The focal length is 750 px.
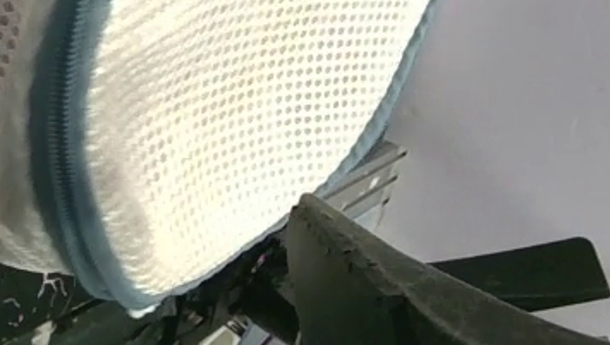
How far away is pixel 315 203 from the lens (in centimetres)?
13.8

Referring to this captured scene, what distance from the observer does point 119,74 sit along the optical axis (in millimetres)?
141

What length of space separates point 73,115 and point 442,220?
2.304ft

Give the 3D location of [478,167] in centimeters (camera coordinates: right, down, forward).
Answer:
(16.3, -0.7, 77.6)

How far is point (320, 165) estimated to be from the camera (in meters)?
0.24

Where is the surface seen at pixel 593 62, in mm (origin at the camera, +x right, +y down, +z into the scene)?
(245, -98, 706)

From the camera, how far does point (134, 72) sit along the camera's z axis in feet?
0.48

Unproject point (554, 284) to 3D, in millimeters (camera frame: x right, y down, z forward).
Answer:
(88, 40, 298)

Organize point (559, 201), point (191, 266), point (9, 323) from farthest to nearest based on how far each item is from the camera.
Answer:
point (559, 201)
point (9, 323)
point (191, 266)

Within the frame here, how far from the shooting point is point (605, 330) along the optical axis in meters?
0.77

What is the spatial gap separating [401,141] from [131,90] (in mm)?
674

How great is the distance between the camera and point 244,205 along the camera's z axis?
214 mm

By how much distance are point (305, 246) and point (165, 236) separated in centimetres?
5.9

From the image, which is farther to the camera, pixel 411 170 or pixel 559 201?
pixel 411 170

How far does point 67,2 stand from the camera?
12.6 cm

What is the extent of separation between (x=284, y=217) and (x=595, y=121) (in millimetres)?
550

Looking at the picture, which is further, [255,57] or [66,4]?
[255,57]

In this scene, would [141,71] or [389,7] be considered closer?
[141,71]

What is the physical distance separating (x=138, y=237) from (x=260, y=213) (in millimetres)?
57

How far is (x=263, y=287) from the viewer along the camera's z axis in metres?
0.56

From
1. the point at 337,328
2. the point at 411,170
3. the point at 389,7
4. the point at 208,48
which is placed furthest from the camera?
the point at 411,170

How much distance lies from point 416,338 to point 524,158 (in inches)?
27.35

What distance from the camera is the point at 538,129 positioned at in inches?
29.14
